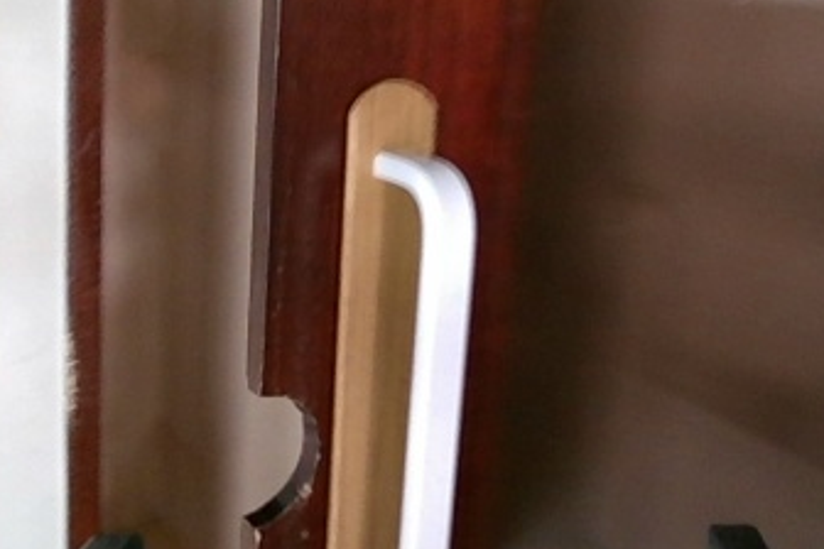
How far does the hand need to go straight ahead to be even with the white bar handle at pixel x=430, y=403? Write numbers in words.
Nine centimetres
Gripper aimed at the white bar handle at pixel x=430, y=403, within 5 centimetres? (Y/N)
Y
